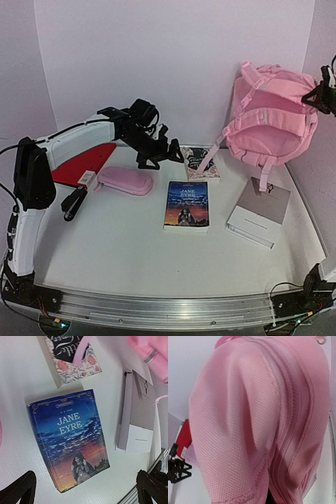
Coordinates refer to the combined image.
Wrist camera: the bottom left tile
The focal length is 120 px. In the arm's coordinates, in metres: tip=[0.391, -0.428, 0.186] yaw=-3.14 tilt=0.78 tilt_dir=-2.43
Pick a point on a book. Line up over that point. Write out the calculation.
Book: at (68, 437)
Spot straight below the gripper: (41, 446)
Offset right in the picture ≈ 0.056 m
Offset up in the picture ≈ 0.016 m
Picture right, in the arm's axes = (cos(yaw), sin(yaw)) = (cos(-3.14), sin(-3.14)) = (-1.000, -0.002)
Picture up, in the arm's axes = (-sin(yaw), cos(yaw)) = (0.002, -1.000)
Move = offset right × picture right + offset up × picture up = 0.056 × (-1.000, -0.002) + 0.016 × (0.002, -1.000) = (-0.056, -0.016) m
New position = tip + move = (0.391, -0.428) + (-0.056, -0.016) = (0.335, -0.444) m
Length of the move = √((-0.056)² + (-0.016)²) = 0.058 m
Already lined up (within 0.02 m)? 0.058 ≥ 0.02, so no
